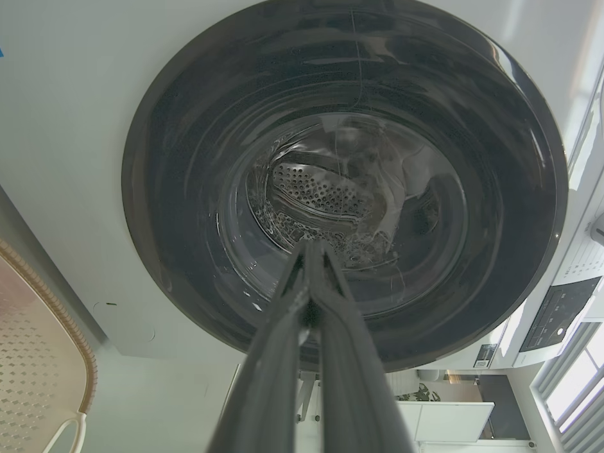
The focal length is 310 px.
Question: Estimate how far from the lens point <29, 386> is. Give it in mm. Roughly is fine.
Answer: 393 mm

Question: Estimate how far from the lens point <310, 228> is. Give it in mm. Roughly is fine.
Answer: 460 mm

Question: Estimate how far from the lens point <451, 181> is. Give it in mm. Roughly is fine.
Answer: 363 mm

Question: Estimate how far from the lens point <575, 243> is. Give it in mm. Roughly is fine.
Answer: 351 mm

